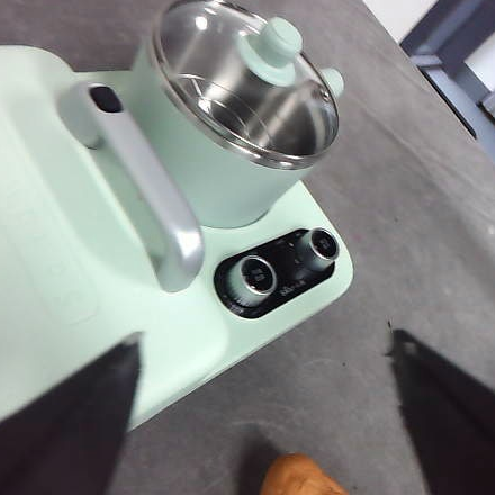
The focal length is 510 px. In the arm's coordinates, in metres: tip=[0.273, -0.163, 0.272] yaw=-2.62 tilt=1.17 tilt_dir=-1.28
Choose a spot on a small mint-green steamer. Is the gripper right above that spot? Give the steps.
Small mint-green steamer: pixel (240, 151)
Spot straight below the gripper: below the image
Gap right in the image ≈ 0.030 m
Gap up in the image ≈ 0.200 m
Image right, in the arm's axes = (cos(yaw), sin(yaw)) = (cos(-2.62), sin(-2.62)) = (-0.867, -0.498)
Image up, in the arm's axes = (-sin(yaw), cos(yaw)) = (0.498, -0.867)
Move = gap right · image right + gap up · image up = 0.030 · (-0.867, -0.498) + 0.200 · (0.498, -0.867) = (0.074, -0.188) m
New position = tip + move = (0.273, -0.163) + (0.074, -0.188) = (0.347, -0.351) m
Length of the move = √(0.074² + (-0.188)²) = 0.202 m
Lined up (within 0.02 m)? 0.202 ≥ 0.02, so no
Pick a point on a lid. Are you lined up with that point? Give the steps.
Lid: pixel (234, 68)
Spot straight below the gripper: below the image
Gap right in the image ≈ 0.014 m
Gap up in the image ≈ 0.263 m
Image right, in the arm's axes = (cos(yaw), sin(yaw)) = (cos(-2.62), sin(-2.62)) = (-0.867, -0.498)
Image up, in the arm's axes = (-sin(yaw), cos(yaw)) = (0.498, -0.867)
Move = gap right · image right + gap up · image up = 0.014 · (-0.867, -0.498) + 0.263 · (0.498, -0.867) = (0.119, -0.235) m
New position = tip + move = (0.273, -0.163) + (0.119, -0.235) = (0.392, -0.398) m
Length of the move = √(0.119² + (-0.235)²) = 0.263 m
Lined up (within 0.02 m)? 0.263 ≥ 0.02, so no
